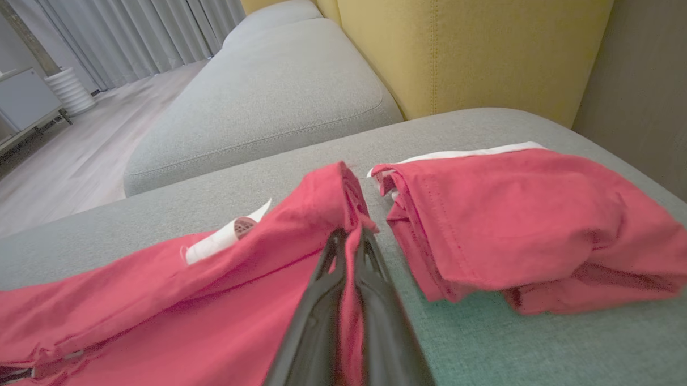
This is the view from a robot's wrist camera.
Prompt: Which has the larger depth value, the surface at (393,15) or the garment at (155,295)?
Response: surface at (393,15)

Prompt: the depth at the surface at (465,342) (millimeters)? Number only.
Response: 142

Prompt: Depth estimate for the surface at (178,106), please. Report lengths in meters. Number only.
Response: 0.672

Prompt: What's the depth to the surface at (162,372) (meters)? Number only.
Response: 0.134

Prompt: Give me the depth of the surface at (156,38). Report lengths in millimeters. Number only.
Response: 2993

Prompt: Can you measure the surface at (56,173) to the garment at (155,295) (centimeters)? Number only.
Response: 209.2

